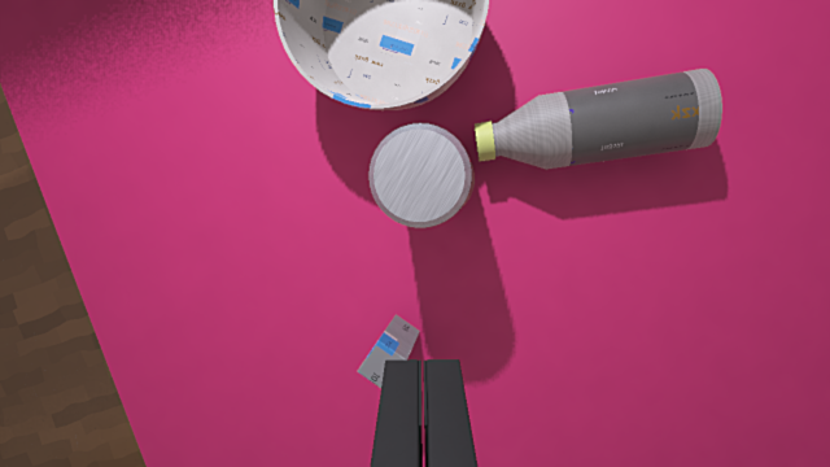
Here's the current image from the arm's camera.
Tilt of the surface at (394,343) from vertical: 1 deg
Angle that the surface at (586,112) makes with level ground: 15 deg
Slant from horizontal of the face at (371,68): 0 deg
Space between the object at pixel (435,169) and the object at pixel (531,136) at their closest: 7 mm
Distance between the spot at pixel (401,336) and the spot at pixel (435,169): 162 mm
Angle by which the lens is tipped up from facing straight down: 10 deg
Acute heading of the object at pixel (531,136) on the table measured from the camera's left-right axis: 8 deg
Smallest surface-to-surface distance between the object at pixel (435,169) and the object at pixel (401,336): 96 mm
